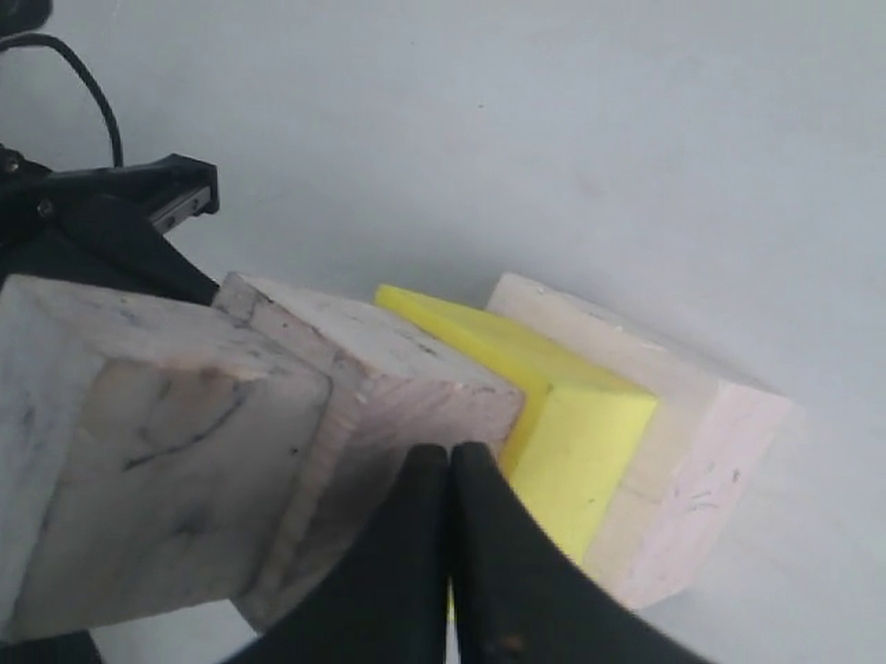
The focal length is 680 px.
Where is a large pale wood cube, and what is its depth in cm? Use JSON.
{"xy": [158, 422], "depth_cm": 8.9}
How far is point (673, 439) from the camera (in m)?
0.185
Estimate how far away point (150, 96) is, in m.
0.599
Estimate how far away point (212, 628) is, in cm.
42.1
